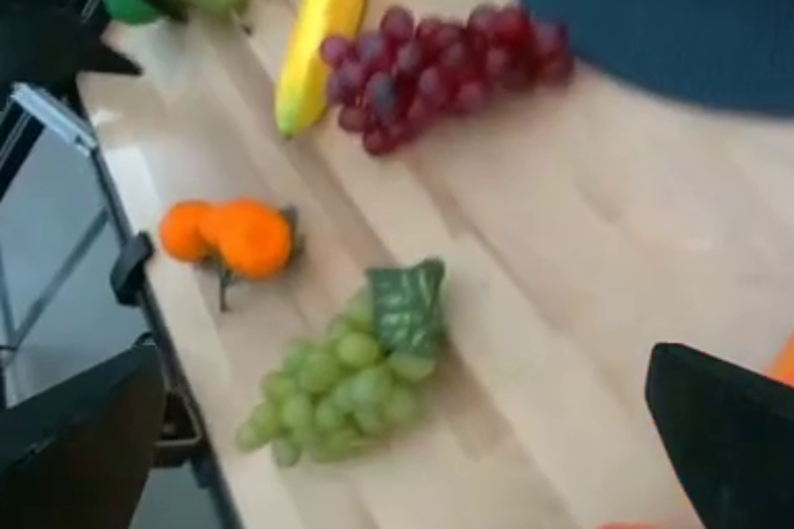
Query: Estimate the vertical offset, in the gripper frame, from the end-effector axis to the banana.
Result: 2.0 in up.
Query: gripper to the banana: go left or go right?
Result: Left.
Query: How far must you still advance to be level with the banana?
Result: 13.4 in.
